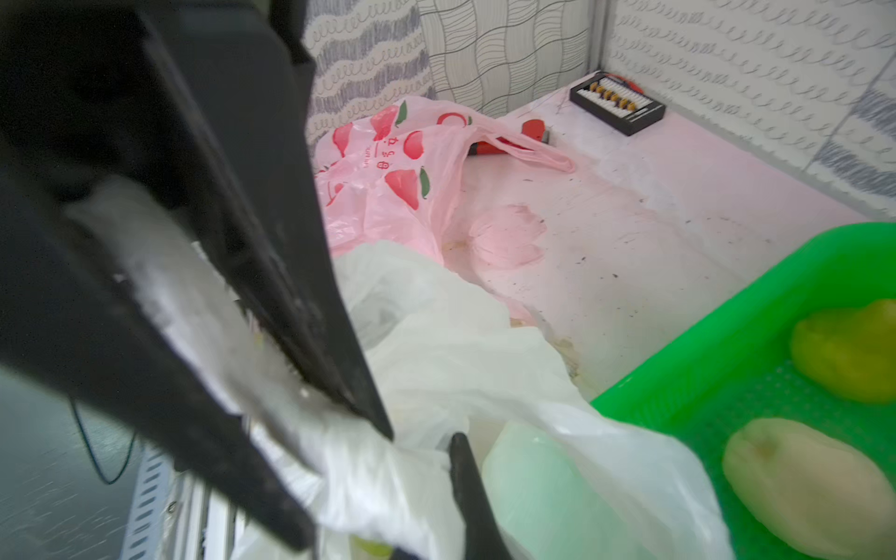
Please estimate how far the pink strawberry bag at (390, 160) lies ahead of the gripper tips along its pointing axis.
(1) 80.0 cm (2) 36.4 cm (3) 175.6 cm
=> (2)
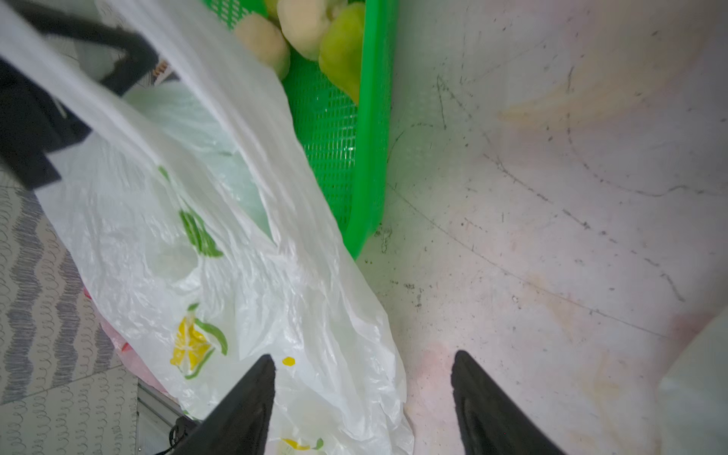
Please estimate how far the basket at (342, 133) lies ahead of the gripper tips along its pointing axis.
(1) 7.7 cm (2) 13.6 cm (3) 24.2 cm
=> (3)
